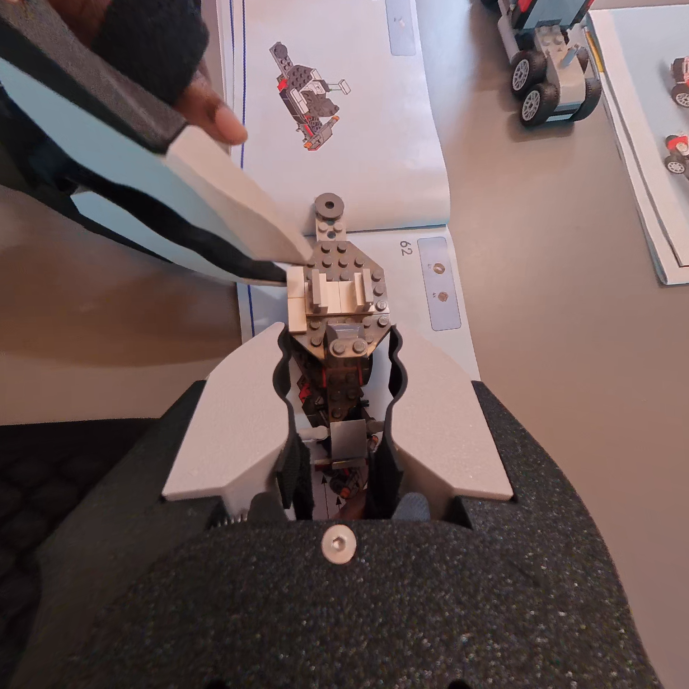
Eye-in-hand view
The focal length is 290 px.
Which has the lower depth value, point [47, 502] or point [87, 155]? Point [87, 155]
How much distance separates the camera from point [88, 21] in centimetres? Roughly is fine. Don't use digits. Nine centimetres
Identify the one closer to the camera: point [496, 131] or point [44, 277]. Point [44, 277]
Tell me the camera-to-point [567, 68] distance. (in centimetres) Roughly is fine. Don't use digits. Seventeen centimetres
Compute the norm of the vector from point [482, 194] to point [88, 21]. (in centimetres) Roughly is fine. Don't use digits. Nineteen centimetres
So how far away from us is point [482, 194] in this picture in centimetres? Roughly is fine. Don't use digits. Eighteen centimetres
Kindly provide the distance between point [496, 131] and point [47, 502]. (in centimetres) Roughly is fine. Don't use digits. Thirty-one centimetres
